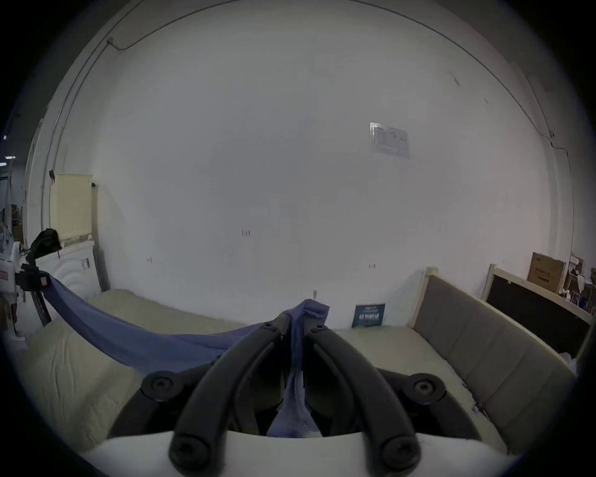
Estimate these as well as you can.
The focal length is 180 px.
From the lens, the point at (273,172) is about 0.730 m away.
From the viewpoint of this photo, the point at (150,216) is 0.716 m away.
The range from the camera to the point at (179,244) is 0.750 m.
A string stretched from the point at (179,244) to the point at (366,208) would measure 0.927 m.
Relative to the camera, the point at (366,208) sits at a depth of 0.779 m.
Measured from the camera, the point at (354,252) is 0.809 m away.
